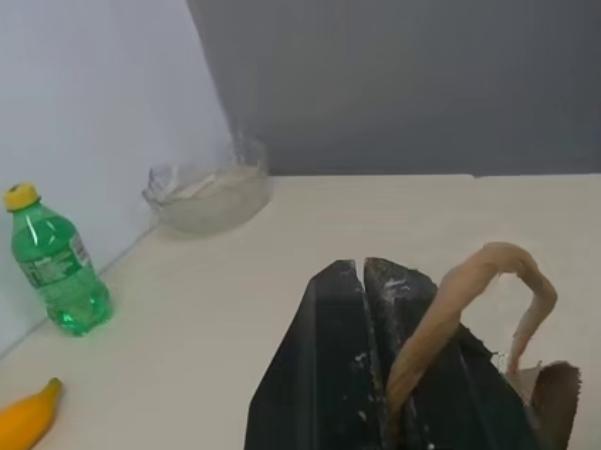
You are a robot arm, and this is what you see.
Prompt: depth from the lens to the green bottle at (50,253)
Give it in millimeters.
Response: about 542mm

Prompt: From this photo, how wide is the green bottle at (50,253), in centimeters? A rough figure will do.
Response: about 6cm

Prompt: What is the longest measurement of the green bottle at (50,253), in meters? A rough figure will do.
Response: about 0.17m

